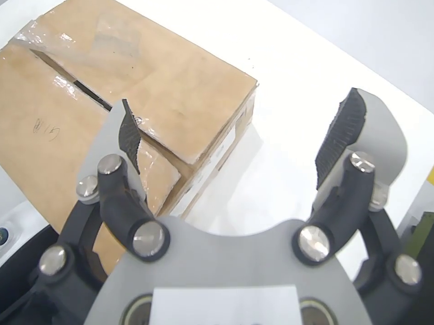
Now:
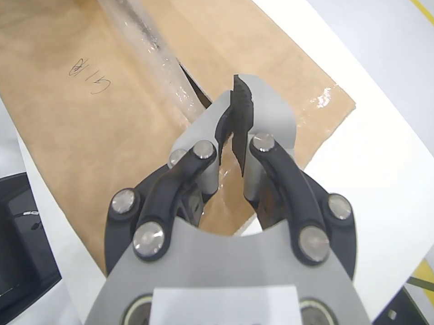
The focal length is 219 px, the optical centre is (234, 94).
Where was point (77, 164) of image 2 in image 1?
[51, 191]
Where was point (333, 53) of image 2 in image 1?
[281, 30]
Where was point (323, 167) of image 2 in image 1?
[290, 137]
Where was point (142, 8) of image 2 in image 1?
[71, 66]
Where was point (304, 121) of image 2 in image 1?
[209, 113]
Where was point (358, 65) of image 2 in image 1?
[308, 33]
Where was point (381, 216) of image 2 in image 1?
hidden
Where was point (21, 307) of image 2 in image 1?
hidden
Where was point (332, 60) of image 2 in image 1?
[281, 37]
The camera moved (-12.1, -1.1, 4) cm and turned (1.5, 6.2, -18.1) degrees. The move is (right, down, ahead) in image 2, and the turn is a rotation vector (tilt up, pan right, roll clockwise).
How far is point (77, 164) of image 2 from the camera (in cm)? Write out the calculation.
Same point in image 1: (51, 191)
Lens distortion: too large to triangulate
Depth ≈ 15.5 cm
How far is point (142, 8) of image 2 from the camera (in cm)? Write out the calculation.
Same point in image 1: (71, 66)
Lens distortion: small
Without the rotation = (71, 66) rotated by (-1.5, -6.2, 18.1) degrees = (50, 12)
Disparity in x = 50 - 142 = -92 px
Pixels from centre = 50 - 234 = -184 px
Depth = (focal length * move right - pixels from centre * move ahead) / disparity = (219 * (-12.1) - (-184) * 4) / (-92) = (-2649.9 - (-736)) / (-92) = -1913.9 / (-92) = 20.8 cm
